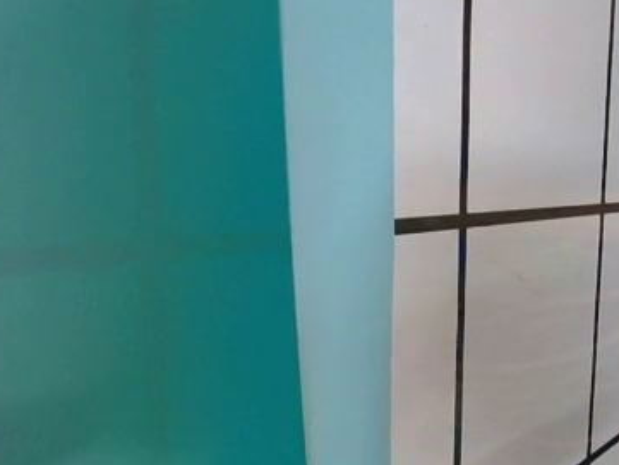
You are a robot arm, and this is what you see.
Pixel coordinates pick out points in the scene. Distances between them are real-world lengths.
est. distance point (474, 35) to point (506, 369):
10.0 cm.
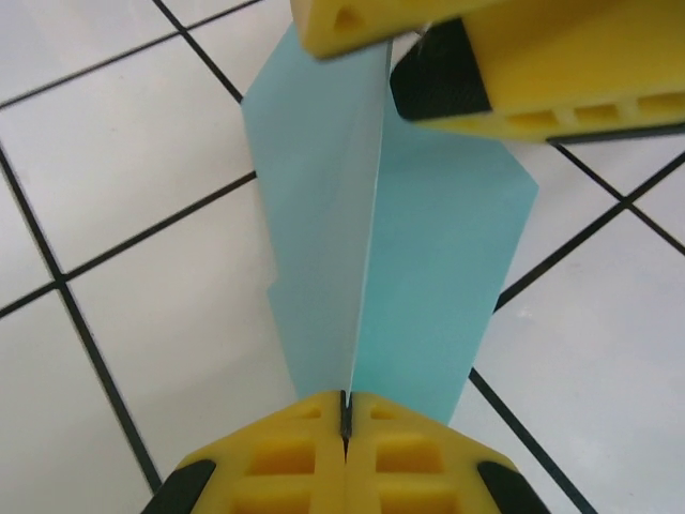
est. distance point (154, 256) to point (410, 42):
16.1 cm.
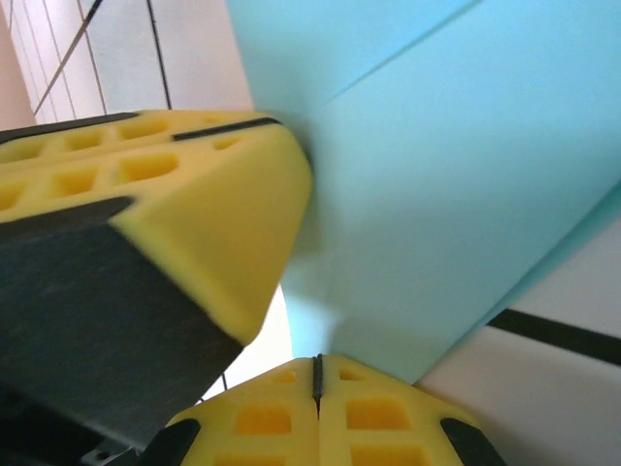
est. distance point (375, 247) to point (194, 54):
8.3 cm.
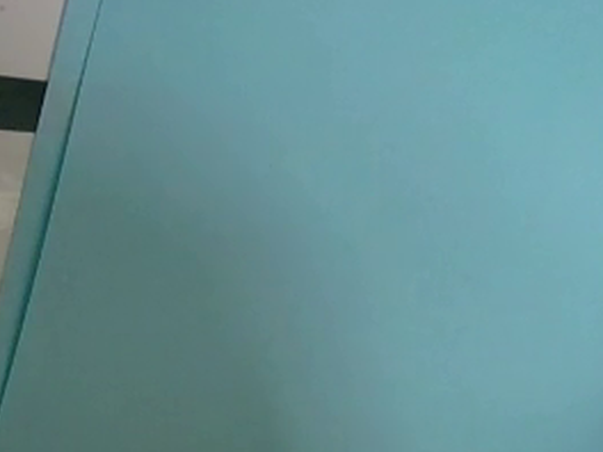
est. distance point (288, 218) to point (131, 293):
1.8 cm.
